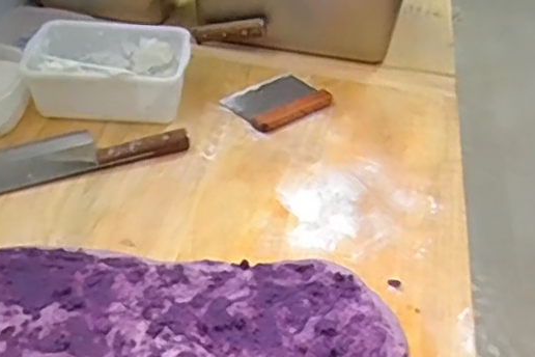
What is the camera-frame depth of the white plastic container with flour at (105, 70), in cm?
93.6
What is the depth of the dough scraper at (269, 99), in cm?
98.1
